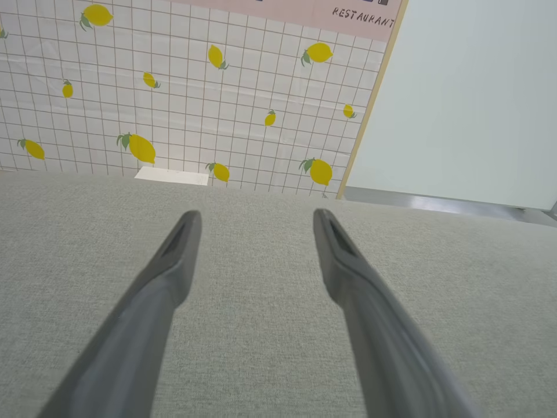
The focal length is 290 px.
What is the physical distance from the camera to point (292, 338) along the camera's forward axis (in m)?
0.23

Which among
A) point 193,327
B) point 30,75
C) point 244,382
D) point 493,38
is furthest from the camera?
point 493,38

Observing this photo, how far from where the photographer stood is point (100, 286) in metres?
0.22

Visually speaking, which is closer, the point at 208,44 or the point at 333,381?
the point at 333,381

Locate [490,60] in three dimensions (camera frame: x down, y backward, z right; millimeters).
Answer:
(-512, -1008, 730)

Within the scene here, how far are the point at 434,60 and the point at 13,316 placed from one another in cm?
122.5

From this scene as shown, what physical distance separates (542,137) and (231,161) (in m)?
1.27

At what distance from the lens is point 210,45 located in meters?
0.72

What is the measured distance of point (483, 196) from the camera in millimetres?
1337

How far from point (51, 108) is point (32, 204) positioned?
2.140ft

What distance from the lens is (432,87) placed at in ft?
3.38

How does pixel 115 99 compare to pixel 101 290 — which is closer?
pixel 101 290

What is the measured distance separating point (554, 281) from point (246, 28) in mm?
789

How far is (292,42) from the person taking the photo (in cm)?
75.2

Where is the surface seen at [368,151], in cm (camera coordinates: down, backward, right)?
(-22.4, -113.1, 34.4)

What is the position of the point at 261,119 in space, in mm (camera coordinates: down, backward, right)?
(-276, -854, -51)

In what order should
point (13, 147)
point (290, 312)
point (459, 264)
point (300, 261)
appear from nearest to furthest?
1. point (290, 312)
2. point (300, 261)
3. point (459, 264)
4. point (13, 147)

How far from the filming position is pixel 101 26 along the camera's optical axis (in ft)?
2.15

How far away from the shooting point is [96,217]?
0.977 ft

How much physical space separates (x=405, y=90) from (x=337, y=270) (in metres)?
1.12

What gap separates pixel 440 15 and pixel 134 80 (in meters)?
0.96

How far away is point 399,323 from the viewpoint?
65 millimetres

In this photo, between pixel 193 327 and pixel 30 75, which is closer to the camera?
pixel 193 327
